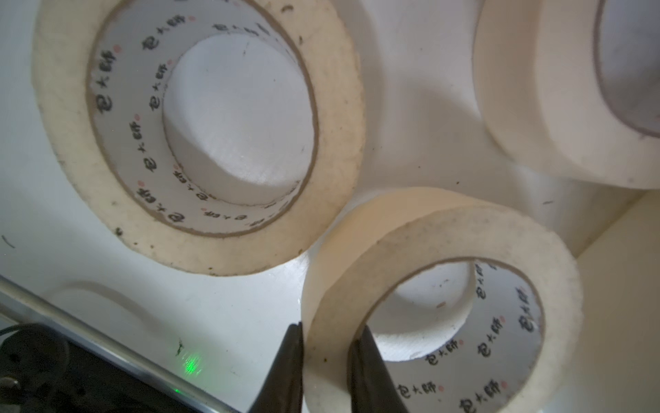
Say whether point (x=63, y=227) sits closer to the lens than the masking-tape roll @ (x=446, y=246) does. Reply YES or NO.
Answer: NO
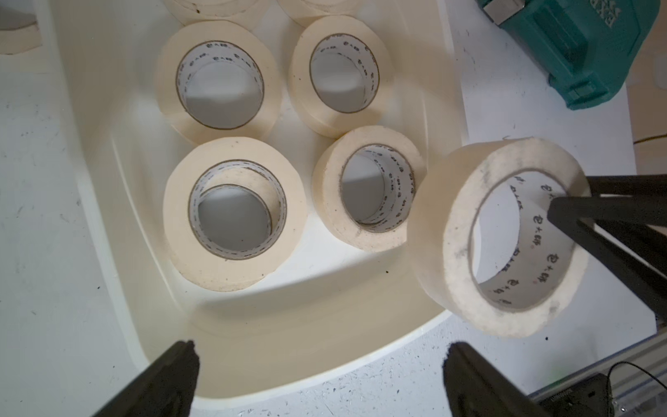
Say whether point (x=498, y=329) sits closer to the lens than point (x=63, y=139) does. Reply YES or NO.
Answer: YES
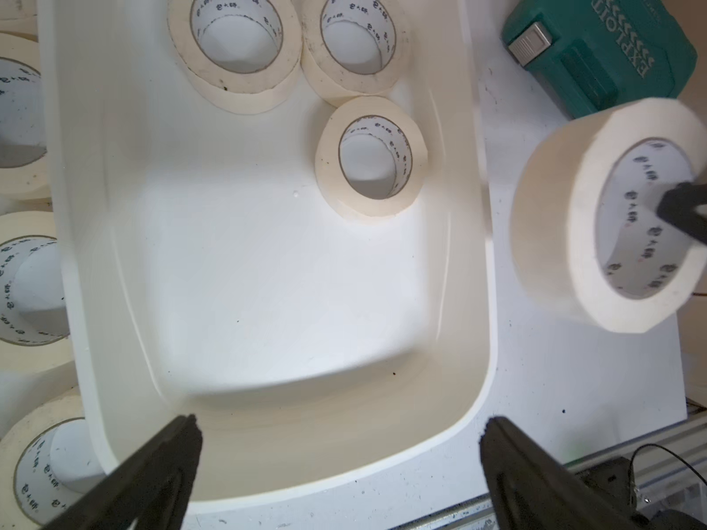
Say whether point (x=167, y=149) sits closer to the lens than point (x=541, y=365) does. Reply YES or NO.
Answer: YES
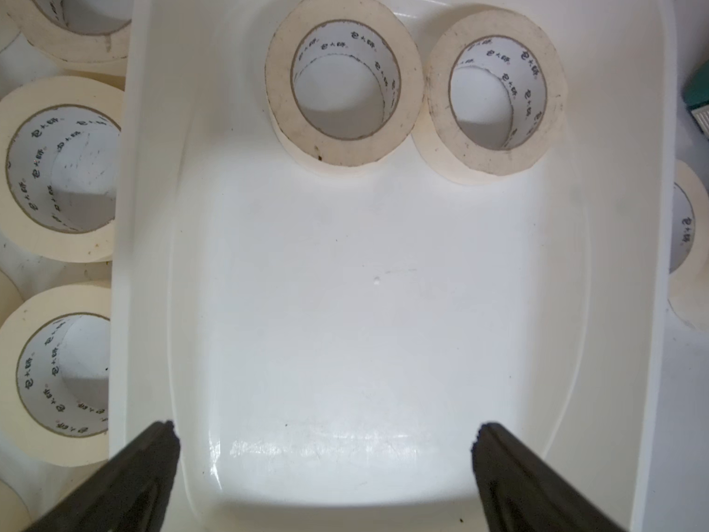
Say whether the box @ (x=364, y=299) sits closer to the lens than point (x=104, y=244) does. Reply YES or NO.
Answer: NO
